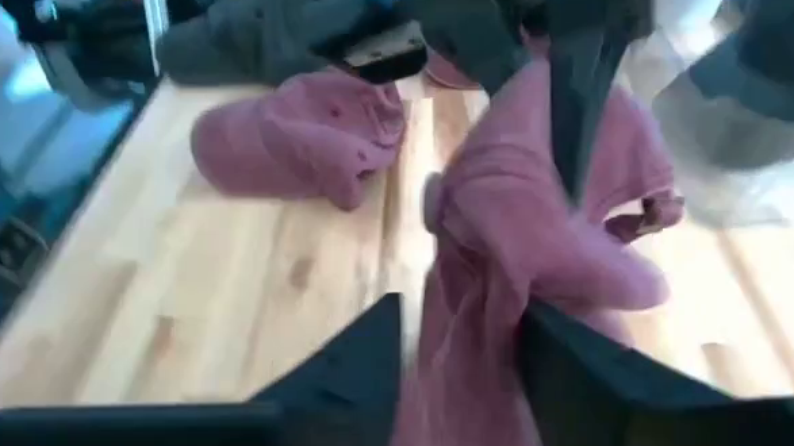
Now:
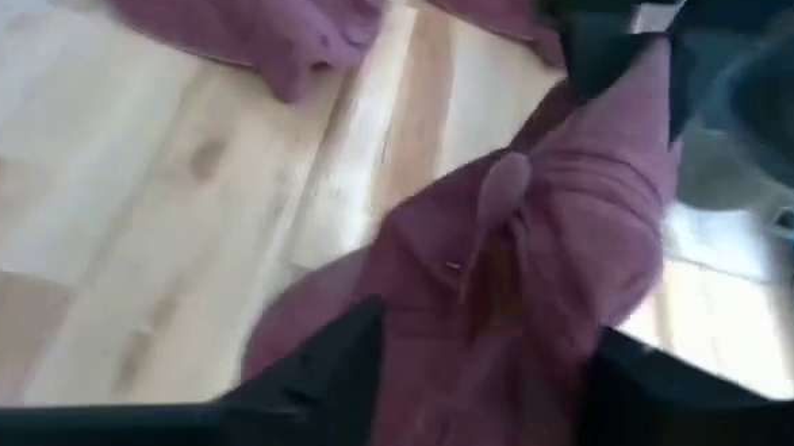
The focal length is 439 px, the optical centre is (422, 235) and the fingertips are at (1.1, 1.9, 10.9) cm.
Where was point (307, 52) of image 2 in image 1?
[351, 168]
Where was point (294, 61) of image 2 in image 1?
[344, 179]
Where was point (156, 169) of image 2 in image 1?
[269, 293]
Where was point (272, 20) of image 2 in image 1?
[321, 157]
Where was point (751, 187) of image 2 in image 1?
[779, 141]
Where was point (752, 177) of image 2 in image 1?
[773, 129]
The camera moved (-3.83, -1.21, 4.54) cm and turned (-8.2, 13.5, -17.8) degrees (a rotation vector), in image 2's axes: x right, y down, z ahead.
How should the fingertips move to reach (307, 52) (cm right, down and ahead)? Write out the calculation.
In image 1: (351, 168)
Lens distortion: small
Corrected for the turn = (351, 168) rotated by (8.2, -13.5, 17.8) degrees = (273, 58)
Shift in x = 273 - 307 = -34 px
Pixels from centre = 273 - 422 = -149 px
Depth = (focal length * move right - pixels from centre * move ahead) / shift = (439 * (-3.83) - (-149) * 4.54) / (-34) = (-1681.37 - (-676.46)) / (-34) = -1004.91 / (-34) = 29.6 cm
Right of the camera = (x - centre x) * depth / focal length = (307 - 422) * 29.6 / 439 = -7.8 cm
Down from the camera = (y - centre y) * depth / focal length = (52 - 235) * 29.6 / 439 = -12.3 cm
Offset = (right, down, depth) - fingertips = (-7.8, -12.3, 29.6) - (1.1, 1.9, 10.9) = (-8.9, -14.2, 18.7) cm
Is that point where the fingertips would close? no
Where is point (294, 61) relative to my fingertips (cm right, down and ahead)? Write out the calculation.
In image 1: (344, 179)
Lens distortion: small
Corrected for the turn = (344, 179) rotated by (8.2, -13.5, 17.8) degrees = (262, 67)
Shift in x = 262 - 294 = -32 px
Pixels from centre = 262 - 422 = -160 px
Depth = (focal length * move right - pixels from centre * move ahead) / shift = (439 * (-3.83) - (-160) * 4.54) / (-32) = (-1681.37 - (-726.4)) / (-32) = -954.97 / (-32) = 29.8 cm
Right of the camera = (x - centre x) * depth / focal length = (294 - 422) * 29.8 / 439 = -8.7 cm
Down from the camera = (y - centre y) * depth / focal length = (61 - 235) * 29.8 / 439 = -11.8 cm
Offset = (right, down, depth) - fingertips = (-8.7, -11.8, 29.8) - (1.1, 1.9, 10.9) = (-9.8, -13.7, 18.9) cm
Is that point where the fingertips would close? no
